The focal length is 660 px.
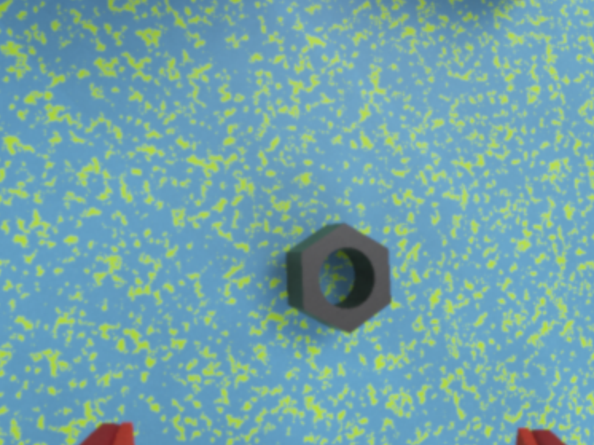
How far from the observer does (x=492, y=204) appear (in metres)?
0.212

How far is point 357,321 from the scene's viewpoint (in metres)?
0.180

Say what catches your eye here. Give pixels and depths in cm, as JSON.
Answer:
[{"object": "nut", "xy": [365, 278], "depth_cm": 18.7}]

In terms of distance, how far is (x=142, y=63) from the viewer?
176mm

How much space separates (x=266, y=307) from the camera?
0.185 metres

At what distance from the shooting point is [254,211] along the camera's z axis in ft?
0.608

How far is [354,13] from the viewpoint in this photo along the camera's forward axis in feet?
0.650

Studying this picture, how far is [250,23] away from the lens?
18.7 centimetres

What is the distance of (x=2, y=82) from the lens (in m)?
0.164

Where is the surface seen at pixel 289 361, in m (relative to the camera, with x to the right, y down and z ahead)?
(-0.002, 0.038, 0.187)

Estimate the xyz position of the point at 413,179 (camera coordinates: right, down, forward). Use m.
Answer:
(0.036, -0.013, 0.203)
